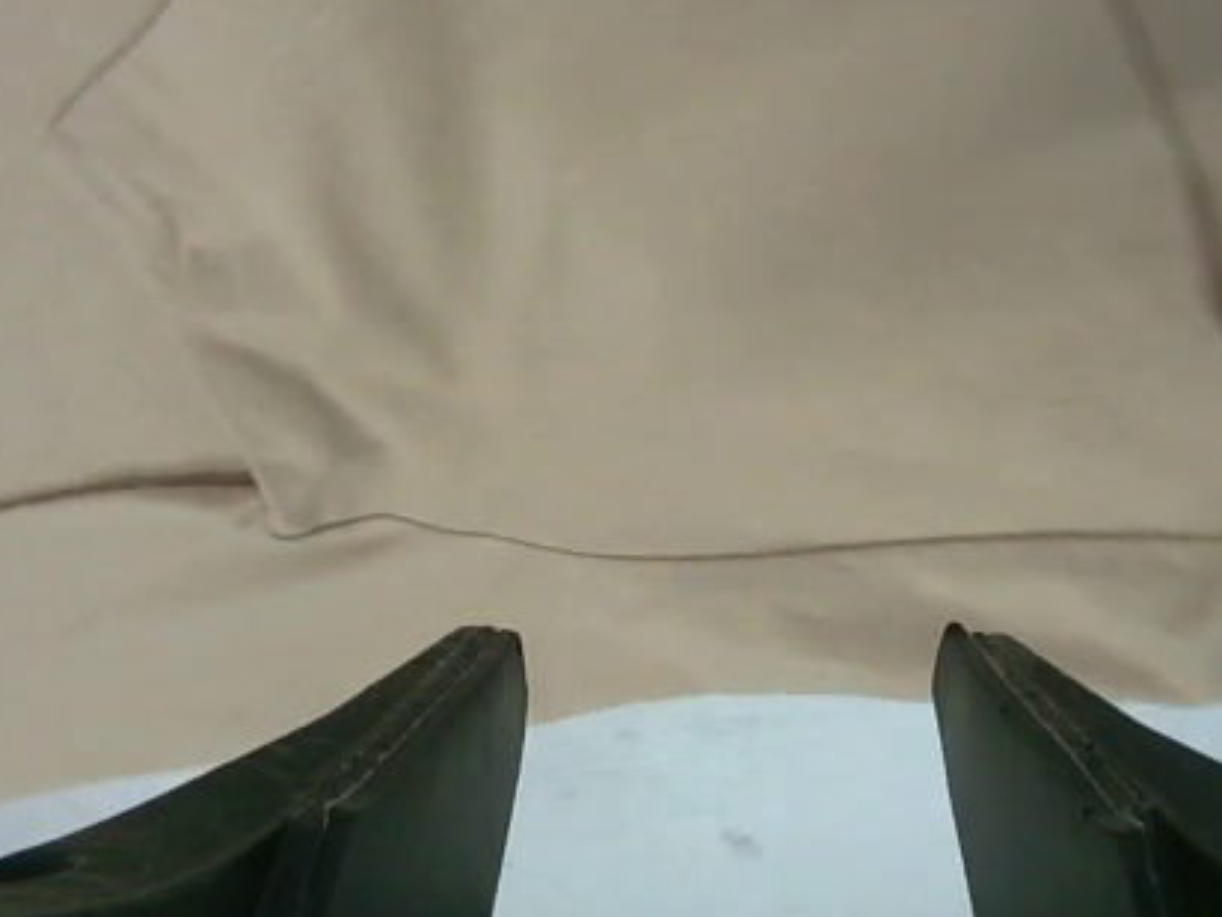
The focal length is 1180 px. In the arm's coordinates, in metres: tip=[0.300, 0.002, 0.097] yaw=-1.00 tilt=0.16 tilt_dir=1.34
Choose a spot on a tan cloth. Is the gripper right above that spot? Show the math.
Tan cloth: at (793, 224)
Spot straight below the gripper: (785, 269)
Gap right in the picture: about 0.001 m
Gap up in the picture: about 0.010 m
Picture right, in the arm's axes = (cos(yaw), sin(yaw)) = (cos(-1.00), sin(-1.00)) = (0.540, -0.841)
Picture up, in the arm's axes = (-sin(yaw), cos(yaw)) = (0.841, 0.540)
Move = gap right * picture right + gap up * picture up = 0.001 * (0.540, -0.841) + 0.010 * (0.841, 0.540) = (0.009, 0.005) m
Target = tip + move = (0.300, 0.002) + (0.009, 0.005) = (0.309, 0.007) m
Length of the move = sqrt(0.009^2 + 0.005^2) = 0.010 m
Lined up (within 0.02 m)? 0.010 < 0.02, so yes
